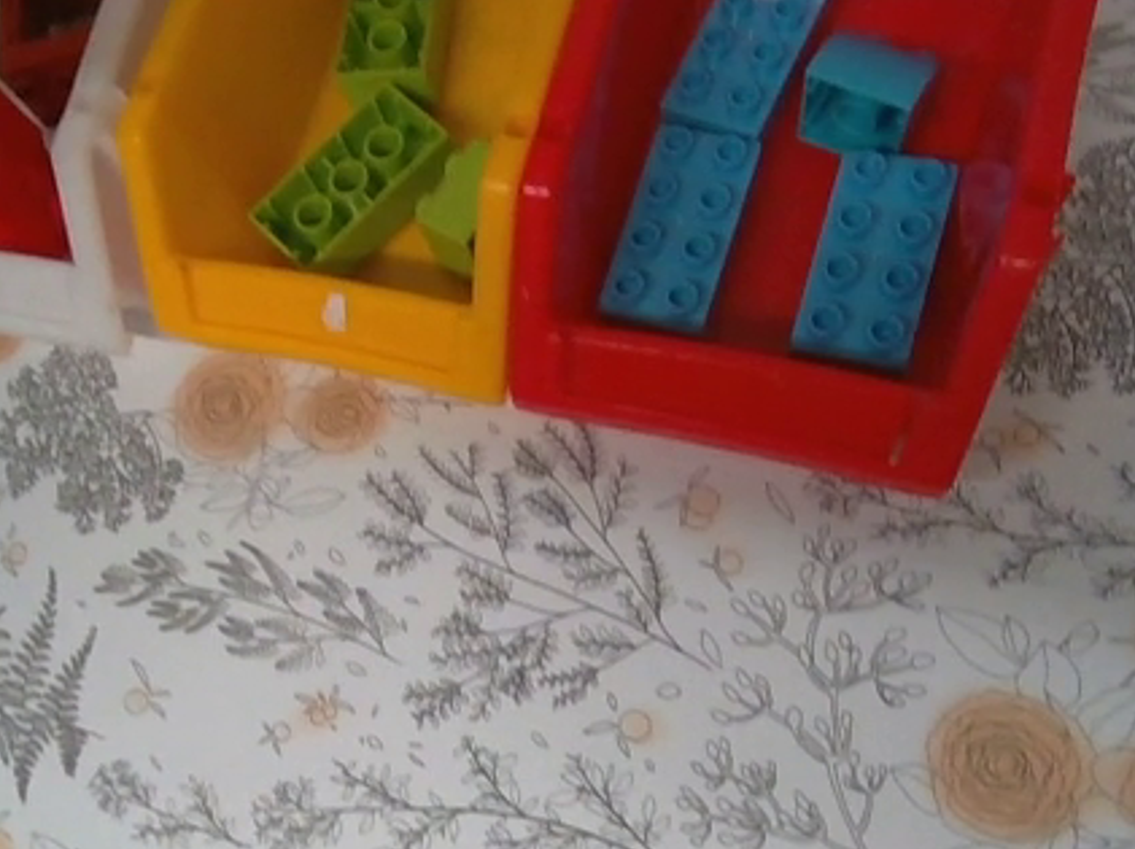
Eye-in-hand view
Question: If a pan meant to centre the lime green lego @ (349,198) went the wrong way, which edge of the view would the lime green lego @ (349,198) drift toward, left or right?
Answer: Left

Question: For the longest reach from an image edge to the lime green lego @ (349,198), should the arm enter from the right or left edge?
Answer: Right

